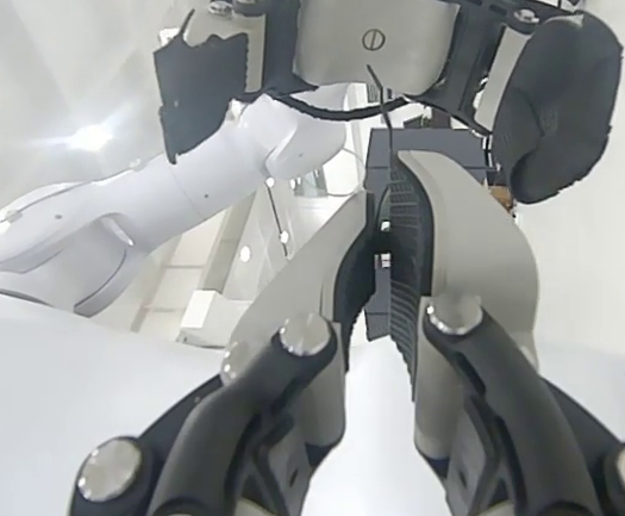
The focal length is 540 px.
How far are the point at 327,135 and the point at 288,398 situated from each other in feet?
1.78

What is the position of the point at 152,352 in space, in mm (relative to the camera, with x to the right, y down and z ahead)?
(-109, 62, 411)

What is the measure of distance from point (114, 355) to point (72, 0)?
6386 millimetres

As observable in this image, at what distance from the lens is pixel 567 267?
9.462 feet

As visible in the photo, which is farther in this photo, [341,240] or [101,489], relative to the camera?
[341,240]

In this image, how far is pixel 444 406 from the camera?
93 millimetres

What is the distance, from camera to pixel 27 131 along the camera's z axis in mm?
5517

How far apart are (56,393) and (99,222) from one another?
0.777 ft

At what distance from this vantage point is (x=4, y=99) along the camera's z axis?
207.17 inches

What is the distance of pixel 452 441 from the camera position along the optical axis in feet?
0.31

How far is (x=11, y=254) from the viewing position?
1.773ft

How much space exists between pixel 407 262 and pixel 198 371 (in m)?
0.30

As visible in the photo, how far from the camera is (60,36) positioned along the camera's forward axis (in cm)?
560.2

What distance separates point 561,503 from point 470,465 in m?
0.02

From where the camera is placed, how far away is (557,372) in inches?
13.05

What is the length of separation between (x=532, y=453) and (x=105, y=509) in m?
0.05

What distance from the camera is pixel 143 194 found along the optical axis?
0.58 m

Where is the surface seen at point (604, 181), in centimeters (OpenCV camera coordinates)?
(136.3, -35.7, 227.1)

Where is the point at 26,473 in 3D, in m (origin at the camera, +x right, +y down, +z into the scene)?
(-0.156, 0.117, 0.346)

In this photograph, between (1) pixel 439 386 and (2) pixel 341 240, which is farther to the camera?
(2) pixel 341 240
